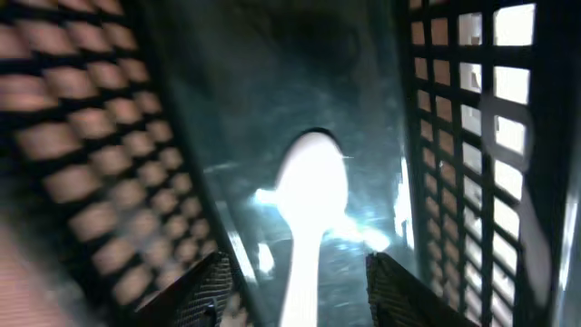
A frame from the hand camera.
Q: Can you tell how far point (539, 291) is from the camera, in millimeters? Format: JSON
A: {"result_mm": 73}
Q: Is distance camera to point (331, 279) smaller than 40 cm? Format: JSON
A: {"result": true}
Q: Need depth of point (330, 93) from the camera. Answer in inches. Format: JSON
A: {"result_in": 5.2}
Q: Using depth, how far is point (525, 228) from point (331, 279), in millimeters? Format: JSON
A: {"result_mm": 119}
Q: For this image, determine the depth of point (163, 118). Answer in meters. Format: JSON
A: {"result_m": 0.124}
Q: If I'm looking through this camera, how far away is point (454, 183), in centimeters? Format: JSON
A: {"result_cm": 10.6}
